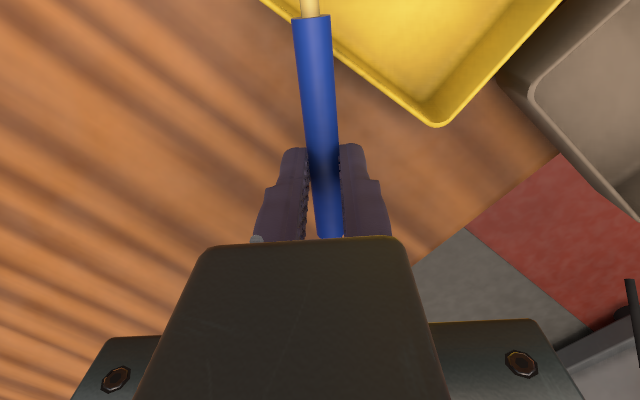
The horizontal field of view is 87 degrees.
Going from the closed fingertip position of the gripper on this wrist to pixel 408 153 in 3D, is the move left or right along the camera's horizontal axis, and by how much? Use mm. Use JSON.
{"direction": "right", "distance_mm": 62}

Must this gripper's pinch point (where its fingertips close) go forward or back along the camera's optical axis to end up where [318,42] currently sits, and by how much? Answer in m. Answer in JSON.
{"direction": "back", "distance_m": 0.034}

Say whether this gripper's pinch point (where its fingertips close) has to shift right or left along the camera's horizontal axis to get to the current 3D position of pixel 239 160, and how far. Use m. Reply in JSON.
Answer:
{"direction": "left", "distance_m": 0.061}

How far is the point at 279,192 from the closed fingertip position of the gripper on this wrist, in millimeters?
47

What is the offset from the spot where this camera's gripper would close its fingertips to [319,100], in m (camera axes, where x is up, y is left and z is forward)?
(0.023, 0.002, -0.022)

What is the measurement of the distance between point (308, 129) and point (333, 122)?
1.2cm

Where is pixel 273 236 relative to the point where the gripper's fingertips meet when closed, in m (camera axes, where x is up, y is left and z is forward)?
(-0.030, 0.016, -0.063)

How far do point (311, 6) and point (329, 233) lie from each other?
10.7cm

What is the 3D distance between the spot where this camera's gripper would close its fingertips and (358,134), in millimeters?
80

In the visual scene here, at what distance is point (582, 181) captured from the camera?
111.9cm

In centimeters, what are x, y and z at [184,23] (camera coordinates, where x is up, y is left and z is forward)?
(10.5, 8.1, 20.2)

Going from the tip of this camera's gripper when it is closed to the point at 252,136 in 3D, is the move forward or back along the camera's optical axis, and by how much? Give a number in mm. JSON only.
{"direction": "forward", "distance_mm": 72}

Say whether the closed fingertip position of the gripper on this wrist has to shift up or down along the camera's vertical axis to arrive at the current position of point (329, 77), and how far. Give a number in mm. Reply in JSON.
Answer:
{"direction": "up", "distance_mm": 32}

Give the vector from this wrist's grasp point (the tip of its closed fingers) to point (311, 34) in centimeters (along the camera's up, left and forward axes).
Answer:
(4.5, 0.5, -3.6)

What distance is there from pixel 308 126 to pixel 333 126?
0.037ft

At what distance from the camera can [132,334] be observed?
0.359 m

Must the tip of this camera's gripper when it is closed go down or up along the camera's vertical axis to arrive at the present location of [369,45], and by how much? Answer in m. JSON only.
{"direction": "up", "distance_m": 0.074}

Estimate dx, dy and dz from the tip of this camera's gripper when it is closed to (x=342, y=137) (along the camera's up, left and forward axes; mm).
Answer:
(25, -14, 72)

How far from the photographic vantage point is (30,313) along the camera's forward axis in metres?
0.343

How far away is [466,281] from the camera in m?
1.356
